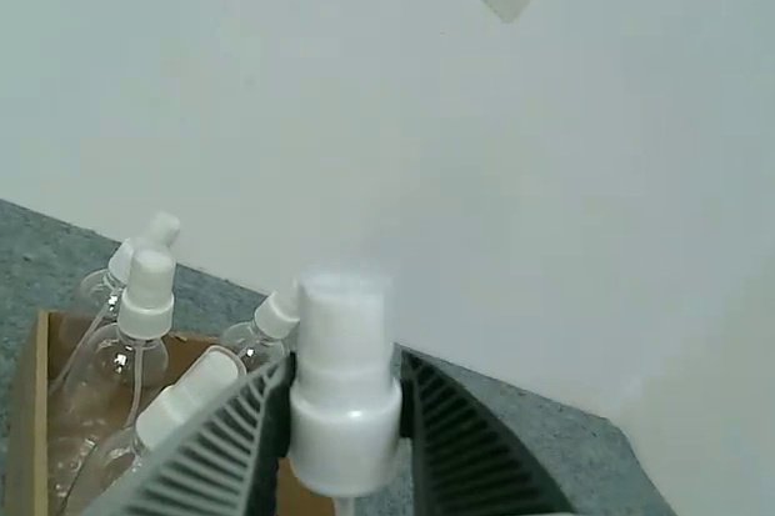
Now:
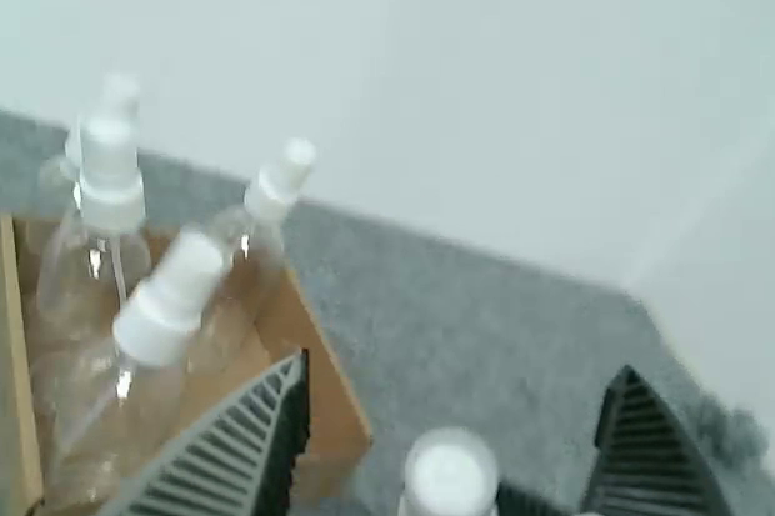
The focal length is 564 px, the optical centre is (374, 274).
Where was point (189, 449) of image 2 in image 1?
on the gripper
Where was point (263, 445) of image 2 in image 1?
on the gripper
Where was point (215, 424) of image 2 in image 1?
on the gripper
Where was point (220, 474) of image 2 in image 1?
on the gripper
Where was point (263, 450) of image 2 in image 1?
on the gripper
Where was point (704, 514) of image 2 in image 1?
on the gripper
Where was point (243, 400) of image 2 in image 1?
on the gripper
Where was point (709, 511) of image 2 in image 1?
on the gripper
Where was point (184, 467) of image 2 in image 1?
on the gripper
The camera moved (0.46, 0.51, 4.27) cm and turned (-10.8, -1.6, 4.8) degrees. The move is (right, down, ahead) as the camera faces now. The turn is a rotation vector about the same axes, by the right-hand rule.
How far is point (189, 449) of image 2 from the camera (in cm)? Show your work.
Match in image 1: it moves with the camera, so can't triangulate
Depth ≈ 9.4 cm
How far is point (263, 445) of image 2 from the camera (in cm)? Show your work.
Match in image 1: it moves with the camera, so can't triangulate
Depth ≈ 9.6 cm
